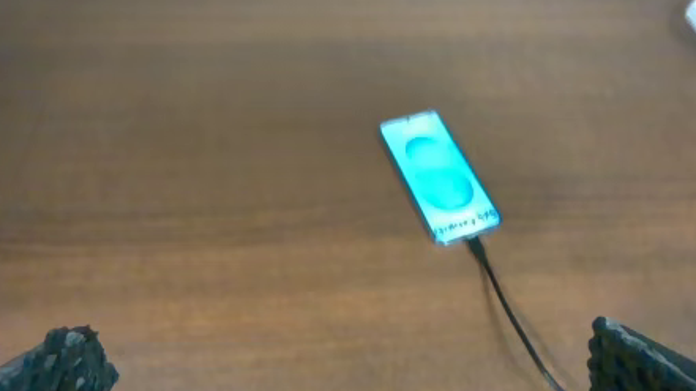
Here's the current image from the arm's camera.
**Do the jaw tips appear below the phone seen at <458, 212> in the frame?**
Yes.

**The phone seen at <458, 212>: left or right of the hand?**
Right.

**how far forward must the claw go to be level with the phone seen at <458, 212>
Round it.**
34 centimetres.

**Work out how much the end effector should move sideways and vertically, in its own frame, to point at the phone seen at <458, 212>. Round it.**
Right 10 centimetres, then down 17 centimetres.

